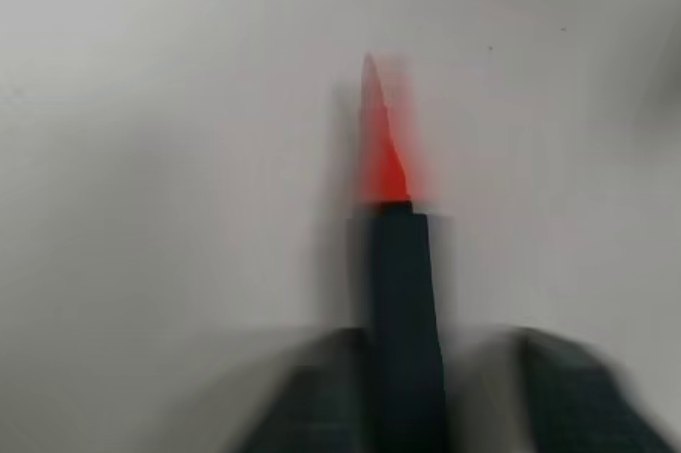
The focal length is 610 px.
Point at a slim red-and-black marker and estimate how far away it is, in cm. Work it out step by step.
Location: (403, 368)
Edge pixels: (367, 361), (441, 357)
Size in the image = √((441 − 367)² + (361 − 357)²) = 74 px
Actual size ≈ 1.2 cm
Depth = focal length × actual size / size in the image = 610 × 1.2 / 74 = 9.9 cm
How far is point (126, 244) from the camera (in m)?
0.101
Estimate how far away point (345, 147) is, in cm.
10.0
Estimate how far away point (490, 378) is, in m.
0.096
